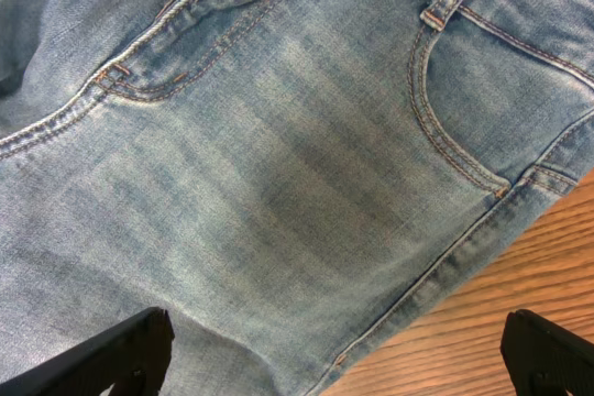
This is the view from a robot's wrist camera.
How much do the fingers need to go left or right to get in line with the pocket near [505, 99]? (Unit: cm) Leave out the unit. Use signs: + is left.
-9.0

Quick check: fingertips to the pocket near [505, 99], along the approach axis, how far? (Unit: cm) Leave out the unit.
12.4

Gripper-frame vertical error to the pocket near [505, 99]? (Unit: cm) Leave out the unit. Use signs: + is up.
3.9

